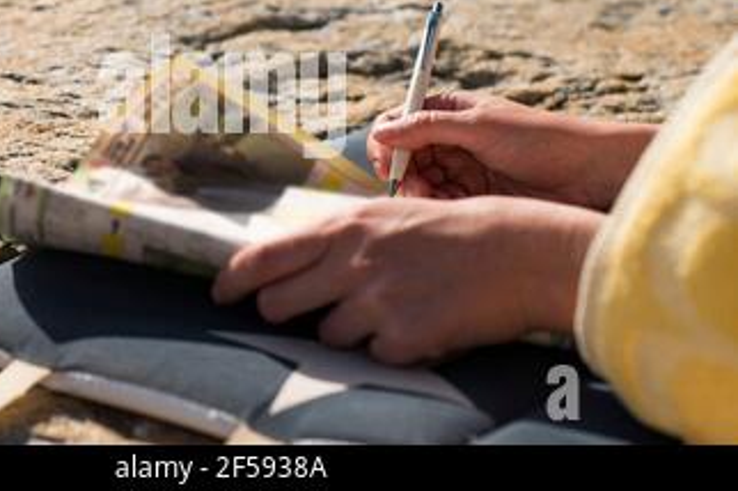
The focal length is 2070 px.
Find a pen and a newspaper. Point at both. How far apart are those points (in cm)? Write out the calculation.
Pen: pixel (415, 92), depth: about 143.2 cm
Newspaper: pixel (182, 182), depth: about 132.6 cm
Gap in the image plane: about 17.0 cm
Depth gap = 143.2 - 132.6 = 10.6 cm
Straight-line distance = sqrt(gap in the image plane^2 + depth gap^2) = sqrt(17.0^2 + 10.6^2) = 20.0 cm
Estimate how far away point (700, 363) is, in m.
1.112
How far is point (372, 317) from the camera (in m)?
1.203
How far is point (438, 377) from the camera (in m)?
1.183
